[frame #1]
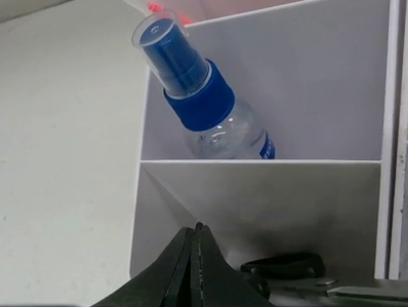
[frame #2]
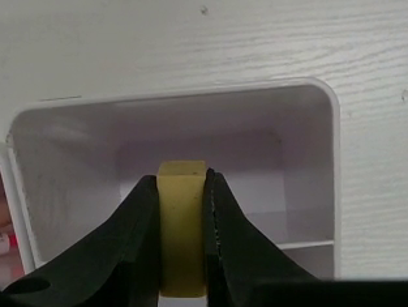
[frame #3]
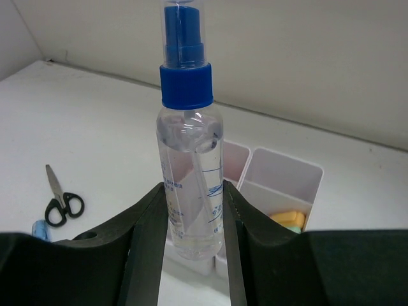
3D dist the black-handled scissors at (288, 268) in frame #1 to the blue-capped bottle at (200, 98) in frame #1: 3.3 inches
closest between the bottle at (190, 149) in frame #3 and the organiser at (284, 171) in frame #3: the bottle
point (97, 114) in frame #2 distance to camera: 6.4 inches
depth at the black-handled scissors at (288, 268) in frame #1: 6.8 inches
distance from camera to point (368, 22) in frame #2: 10.8 inches
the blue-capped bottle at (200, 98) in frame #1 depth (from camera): 5.8 inches
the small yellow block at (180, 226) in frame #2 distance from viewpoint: 5.0 inches
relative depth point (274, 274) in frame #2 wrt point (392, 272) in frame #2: -7.5 inches
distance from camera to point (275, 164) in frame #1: 5.3 inches
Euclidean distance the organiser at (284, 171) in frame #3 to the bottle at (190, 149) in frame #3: 10.8 inches
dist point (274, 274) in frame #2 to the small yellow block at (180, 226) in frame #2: 2.0 inches
